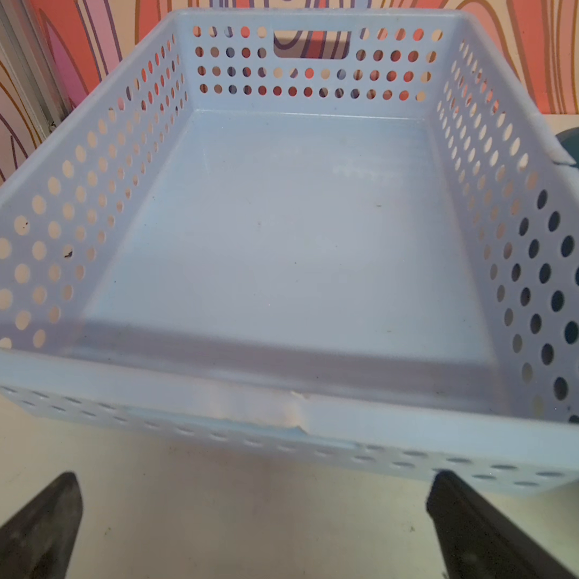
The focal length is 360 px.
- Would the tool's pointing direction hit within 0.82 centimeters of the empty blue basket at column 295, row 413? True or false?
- False.
